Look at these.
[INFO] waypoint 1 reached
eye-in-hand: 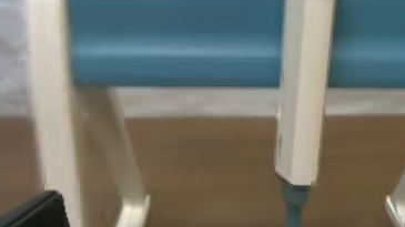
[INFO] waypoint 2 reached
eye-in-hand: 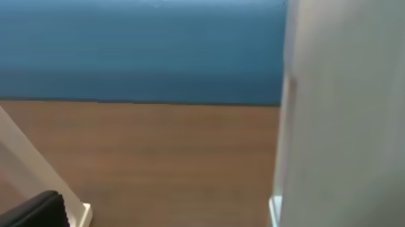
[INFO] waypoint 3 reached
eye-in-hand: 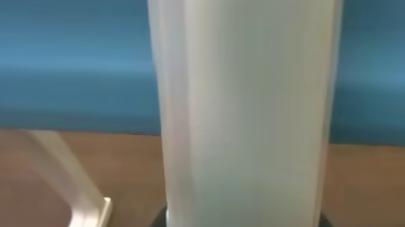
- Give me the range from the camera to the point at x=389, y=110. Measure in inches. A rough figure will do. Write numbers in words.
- Four inches.
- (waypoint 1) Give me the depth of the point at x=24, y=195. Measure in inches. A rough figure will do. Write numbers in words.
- Eighteen inches.
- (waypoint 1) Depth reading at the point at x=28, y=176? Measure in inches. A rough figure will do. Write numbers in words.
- Nineteen inches.
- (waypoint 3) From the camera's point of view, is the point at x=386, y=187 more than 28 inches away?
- No.
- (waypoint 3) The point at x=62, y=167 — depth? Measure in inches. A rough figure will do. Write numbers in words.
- Ten inches.
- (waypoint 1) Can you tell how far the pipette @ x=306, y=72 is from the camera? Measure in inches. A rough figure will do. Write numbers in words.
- Seven inches.
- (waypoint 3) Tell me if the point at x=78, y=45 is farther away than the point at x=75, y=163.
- No.
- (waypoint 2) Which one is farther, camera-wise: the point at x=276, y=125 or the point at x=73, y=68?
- The point at x=276, y=125.
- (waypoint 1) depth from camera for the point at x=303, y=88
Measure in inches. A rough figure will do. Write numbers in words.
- Seven inches.
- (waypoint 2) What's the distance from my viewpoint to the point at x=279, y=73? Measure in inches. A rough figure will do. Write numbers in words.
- Three inches.
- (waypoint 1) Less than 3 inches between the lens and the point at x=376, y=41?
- No.
